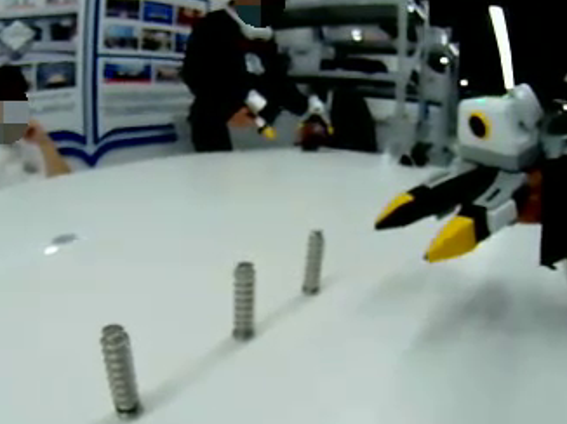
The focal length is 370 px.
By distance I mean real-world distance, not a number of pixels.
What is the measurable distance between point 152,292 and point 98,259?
0.363 ft

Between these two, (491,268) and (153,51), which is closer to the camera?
(491,268)

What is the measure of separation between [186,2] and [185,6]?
3.6 cm

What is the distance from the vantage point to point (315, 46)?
108.07 inches

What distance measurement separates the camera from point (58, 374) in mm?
192

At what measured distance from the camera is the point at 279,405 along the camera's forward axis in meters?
0.194

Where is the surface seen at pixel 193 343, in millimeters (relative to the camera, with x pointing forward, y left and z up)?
(247, 64, -93)

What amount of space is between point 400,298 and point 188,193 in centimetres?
49.0

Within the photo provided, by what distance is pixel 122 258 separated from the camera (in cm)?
38.4

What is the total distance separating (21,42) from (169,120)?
1.225 m

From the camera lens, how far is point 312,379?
21.9 cm

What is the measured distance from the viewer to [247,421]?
0.586ft

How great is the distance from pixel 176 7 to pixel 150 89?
68.6cm

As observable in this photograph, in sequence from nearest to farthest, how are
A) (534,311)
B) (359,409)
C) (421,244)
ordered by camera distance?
(359,409) → (534,311) → (421,244)

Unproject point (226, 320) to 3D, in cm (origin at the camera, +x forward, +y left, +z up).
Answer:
(28.0, 4.4, -8.6)

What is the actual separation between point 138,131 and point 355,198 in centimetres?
203.0

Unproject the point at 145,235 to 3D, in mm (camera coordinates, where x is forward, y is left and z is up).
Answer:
(461, 181, -28)

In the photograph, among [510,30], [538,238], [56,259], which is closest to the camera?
[56,259]

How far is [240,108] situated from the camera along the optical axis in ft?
4.783

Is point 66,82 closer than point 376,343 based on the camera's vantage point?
No

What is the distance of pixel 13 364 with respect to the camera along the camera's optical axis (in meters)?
0.191

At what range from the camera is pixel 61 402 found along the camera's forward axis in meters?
0.169

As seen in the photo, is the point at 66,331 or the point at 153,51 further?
the point at 153,51
